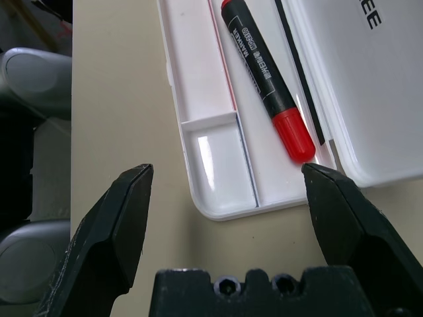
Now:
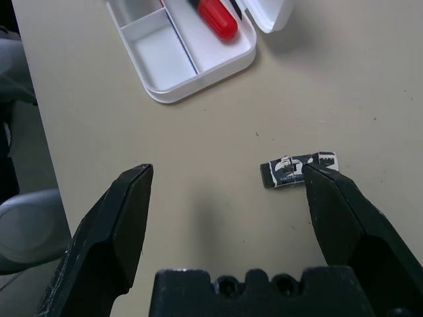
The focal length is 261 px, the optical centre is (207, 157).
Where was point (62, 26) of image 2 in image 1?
[116, 93]
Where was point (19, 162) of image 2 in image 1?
[40, 148]
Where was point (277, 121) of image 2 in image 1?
hidden
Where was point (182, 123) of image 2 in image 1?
[225, 250]
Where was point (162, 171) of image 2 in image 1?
hidden
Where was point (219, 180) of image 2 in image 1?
out of view
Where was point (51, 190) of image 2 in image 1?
[62, 223]
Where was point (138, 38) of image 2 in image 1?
[196, 130]
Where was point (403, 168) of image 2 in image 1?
out of view
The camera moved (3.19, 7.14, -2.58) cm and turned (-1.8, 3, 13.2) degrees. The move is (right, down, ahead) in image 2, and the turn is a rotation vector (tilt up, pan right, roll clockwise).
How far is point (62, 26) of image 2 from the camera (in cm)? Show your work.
Match in image 1: (116, 93)
Lens distortion: small
Without the rotation = (116, 93) rotated by (1.8, -3, -13.2) degrees = (86, 108)
Disparity in y = 108 - 26 = 82 px
Pixels from centre = 108 - 157 = -49 px
Depth = (focal length * move down - pixels from centre * move ahead) / disparity = (261 * 7.14 - (-49) * (-2.58)) / 82 = (1863.54 - 126.42) / 82 = 1737.12 / 82 = 21.2 cm
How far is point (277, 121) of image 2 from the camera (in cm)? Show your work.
Match in image 1: hidden, so can't triangulate
Estimated depth ~ 17.5 cm
